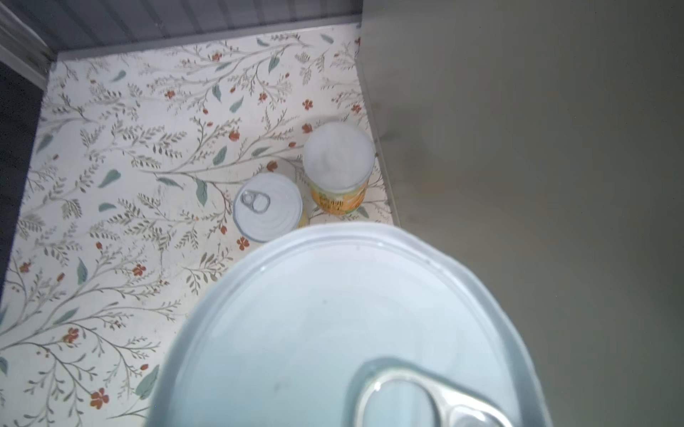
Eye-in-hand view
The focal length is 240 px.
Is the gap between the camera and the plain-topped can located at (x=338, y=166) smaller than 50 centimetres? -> Yep.
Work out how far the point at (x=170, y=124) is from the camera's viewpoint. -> 35.5 centimetres.
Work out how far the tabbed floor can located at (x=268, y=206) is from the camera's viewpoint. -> 25.8 centimetres.
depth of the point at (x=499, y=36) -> 12.0 centimetres.
